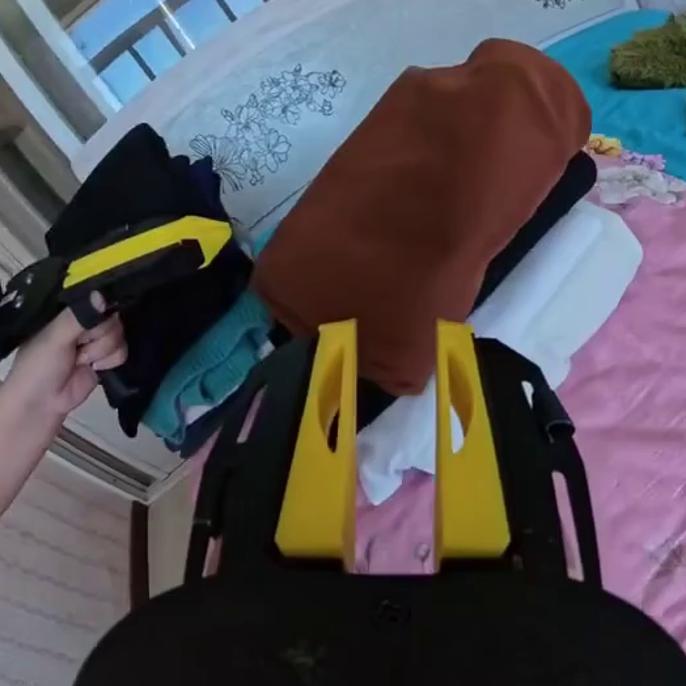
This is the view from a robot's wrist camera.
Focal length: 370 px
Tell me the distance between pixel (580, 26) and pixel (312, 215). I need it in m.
1.230 m.

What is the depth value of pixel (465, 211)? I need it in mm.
206 mm.

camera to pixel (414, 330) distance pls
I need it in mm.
231 mm.

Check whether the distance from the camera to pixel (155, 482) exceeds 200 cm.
No.

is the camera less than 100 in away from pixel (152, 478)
Yes.

